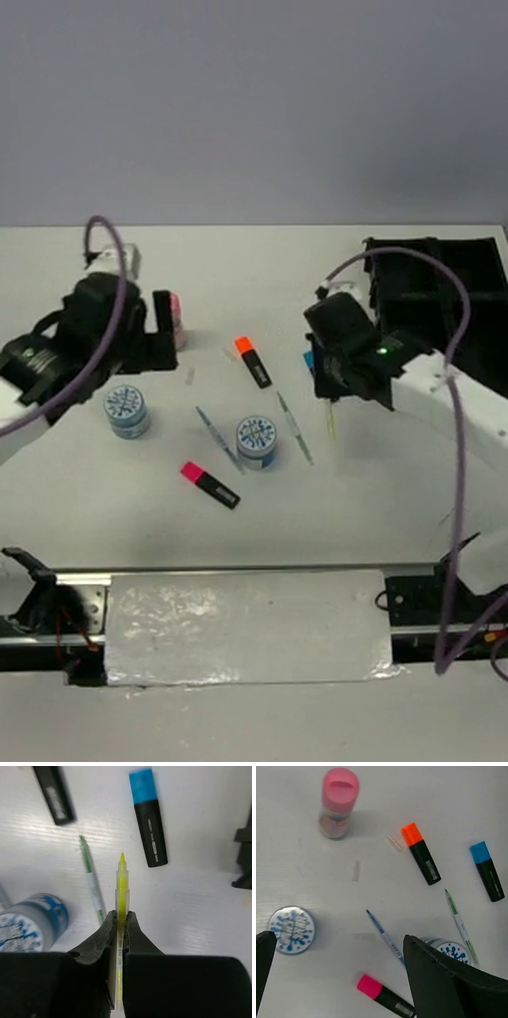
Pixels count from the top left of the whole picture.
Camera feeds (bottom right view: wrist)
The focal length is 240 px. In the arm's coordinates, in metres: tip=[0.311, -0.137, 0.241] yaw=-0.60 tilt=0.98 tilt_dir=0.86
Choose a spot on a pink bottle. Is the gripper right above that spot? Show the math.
Pink bottle: at (337, 801)
Where the gripper would land: (321, 935)
Error right in the picture ~ 0.011 m
Error up in the picture ~ 0.150 m
Picture right, in the arm's axes = (cos(yaw), sin(yaw)) = (cos(-0.60), sin(-0.60)) = (0.825, -0.565)
Picture up, in the arm's axes = (-sin(yaw), cos(yaw)) = (0.565, 0.825)
Move = error right * picture right + error up * picture up = 0.011 * (0.825, -0.565) + 0.150 * (0.565, 0.825) = (0.094, 0.118) m
Goal = tip + move = (0.311, -0.137) + (0.094, 0.118) = (0.405, -0.019) m
Distance to move = sqrt(0.094**2 + 0.118**2) = 0.151 m
Lined up (within 0.02 m)? 0.151 >= 0.02, so no
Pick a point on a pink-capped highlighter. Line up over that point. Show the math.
Pink-capped highlighter: at (384, 995)
Where the gripper would land: (321, 935)
Error right in the picture ~ 0.098 m
Error up in the picture ~ -0.092 m
Picture right, in the arm's axes = (cos(yaw), sin(yaw)) = (cos(-0.60), sin(-0.60)) = (0.825, -0.565)
Picture up, in the arm's axes = (-sin(yaw), cos(yaw)) = (0.565, 0.825)
Move = error right * picture right + error up * picture up = 0.098 * (0.825, -0.565) + (-0.092) * (0.565, 0.825) = (0.029, -0.131) m
Goal = tip + move = (0.311, -0.137) + (0.029, -0.131) = (0.340, -0.268) m
Distance to move = sqrt(0.029**2 + (-0.131)**2) = 0.134 m
Already lined up (within 0.02 m)? 0.134 >= 0.02, so no
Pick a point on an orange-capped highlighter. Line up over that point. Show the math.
Orange-capped highlighter: at (421, 852)
Where the gripper would land: (321, 935)
Error right in the picture ~ 0.159 m
Error up in the picture ~ 0.136 m
Picture right, in the arm's axes = (cos(yaw), sin(yaw)) = (cos(-0.60), sin(-0.60)) = (0.825, -0.565)
Picture up, in the arm's axes = (-sin(yaw), cos(yaw)) = (0.565, 0.825)
Move = error right * picture right + error up * picture up = 0.159 * (0.825, -0.565) + 0.136 * (0.565, 0.825) = (0.208, 0.022) m
Goal = tip + move = (0.311, -0.137) + (0.208, 0.022) = (0.519, -0.115) m
Distance to move = sqrt(0.208**2 + 0.022**2) = 0.209 m
Already lined up (within 0.02 m)? 0.209 >= 0.02, so no
